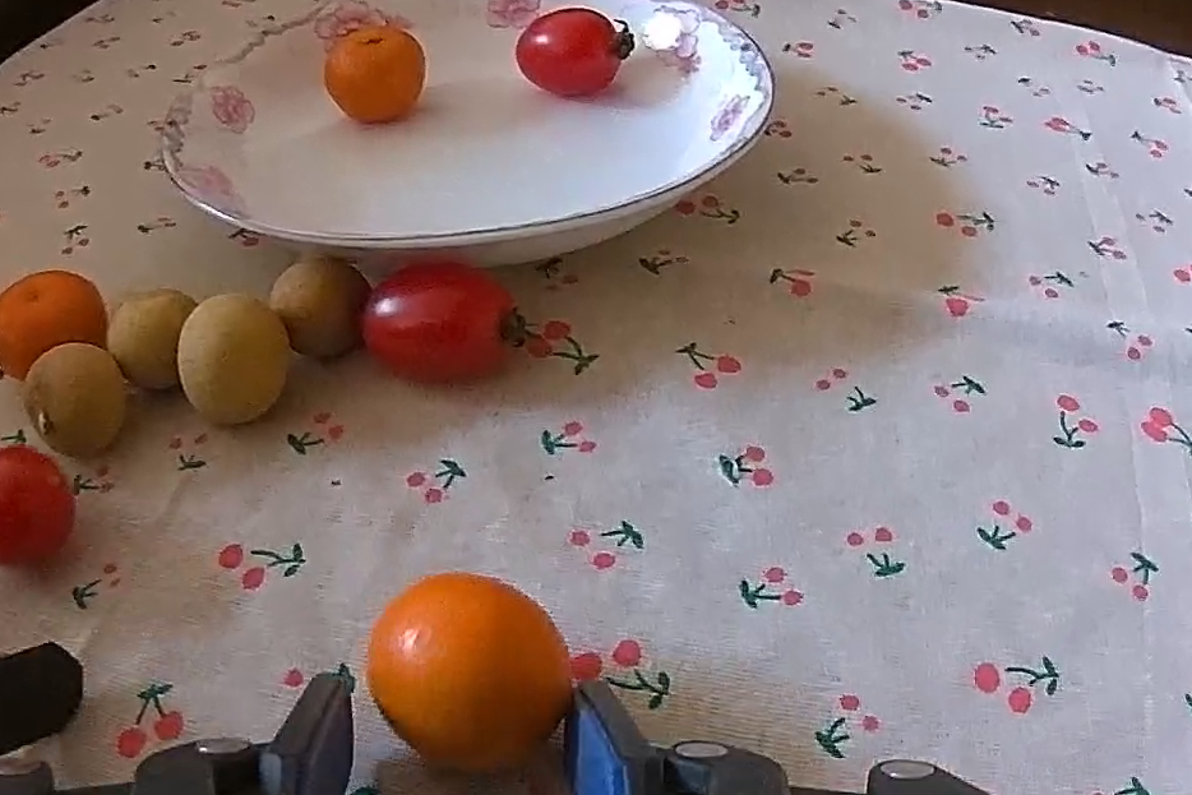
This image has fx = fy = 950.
<question>Which is true of the larger orange at pixel (471, 675) compared with the cherry-print cloth at pixel (982, 439): it is farther from the camera, or it is closer to the camera?</question>
<answer>closer</answer>
<question>to bring the larger orange at pixel (471, 675) to the white floral plate at pixel (499, 169), closer to camera or farther from camera?</question>
<answer>farther</answer>
<question>quick one: in the image, would the larger orange at pixel (471, 675) go down or up to get to the white floral plate at pixel (499, 169)?</question>
<answer>up</answer>
<question>If we moved the cherry-print cloth at pixel (982, 439) instead of the camera, which way sideways would it need to go to be horizontally centred in the photo?</question>
<answer>left</answer>
<question>Should the white floral plate at pixel (499, 169) go down or up in the frame in order to reach the red tomato at pixel (17, 508)?</question>
<answer>down</answer>
<question>Seen from the camera, does the red tomato at pixel (17, 508) have to move closer or farther to get over to the white floral plate at pixel (499, 169)?</question>
<answer>farther</answer>
<question>Going by the photo, to move the red tomato at pixel (17, 508) to where the white floral plate at pixel (499, 169) is, would you go right or left?</question>
<answer>right</answer>
